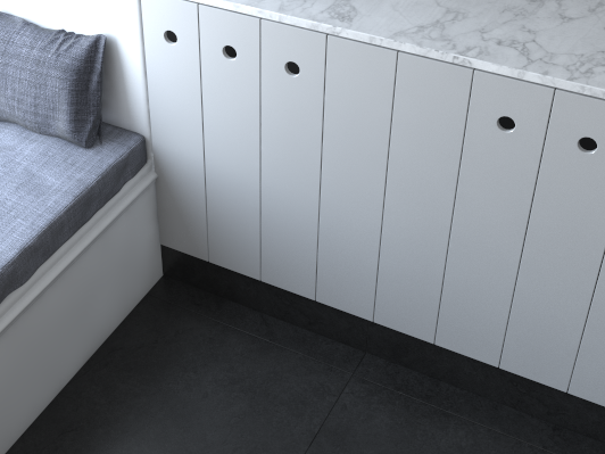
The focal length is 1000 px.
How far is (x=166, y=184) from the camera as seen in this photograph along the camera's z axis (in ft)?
8.27

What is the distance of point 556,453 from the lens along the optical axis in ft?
7.70

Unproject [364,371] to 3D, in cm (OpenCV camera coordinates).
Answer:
(15, 35, 251)

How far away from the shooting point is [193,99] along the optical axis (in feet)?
7.58

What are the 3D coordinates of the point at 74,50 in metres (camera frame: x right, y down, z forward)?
(-0.54, -0.42, 2.32)

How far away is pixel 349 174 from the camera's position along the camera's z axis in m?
2.23

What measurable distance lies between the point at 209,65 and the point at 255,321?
0.73 meters

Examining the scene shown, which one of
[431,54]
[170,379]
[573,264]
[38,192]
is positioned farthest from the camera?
[170,379]

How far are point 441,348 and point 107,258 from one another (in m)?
0.83

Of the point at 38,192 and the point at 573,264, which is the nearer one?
the point at 573,264

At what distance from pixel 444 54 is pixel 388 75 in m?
0.13

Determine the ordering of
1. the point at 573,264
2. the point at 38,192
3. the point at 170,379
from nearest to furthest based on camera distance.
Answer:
1. the point at 573,264
2. the point at 38,192
3. the point at 170,379

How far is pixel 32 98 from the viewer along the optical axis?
7.78 feet

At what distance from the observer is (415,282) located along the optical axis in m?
2.34

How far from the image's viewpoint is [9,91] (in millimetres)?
2393

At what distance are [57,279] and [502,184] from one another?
0.99 metres

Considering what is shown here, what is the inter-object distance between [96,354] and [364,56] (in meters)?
1.05

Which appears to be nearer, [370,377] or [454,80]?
[454,80]

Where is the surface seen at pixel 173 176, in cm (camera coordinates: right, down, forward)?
(-32, -12, 249)

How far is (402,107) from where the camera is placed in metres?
2.07

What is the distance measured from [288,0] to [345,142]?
0.33m

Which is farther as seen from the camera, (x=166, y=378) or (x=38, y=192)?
(x=166, y=378)

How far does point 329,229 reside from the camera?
7.74ft
